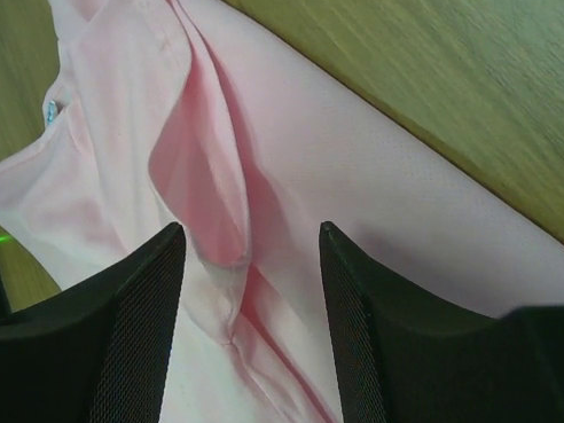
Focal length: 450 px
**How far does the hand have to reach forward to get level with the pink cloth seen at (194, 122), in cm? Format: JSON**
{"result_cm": 5.7}

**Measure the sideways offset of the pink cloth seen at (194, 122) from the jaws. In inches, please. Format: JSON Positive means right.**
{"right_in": -1.0}

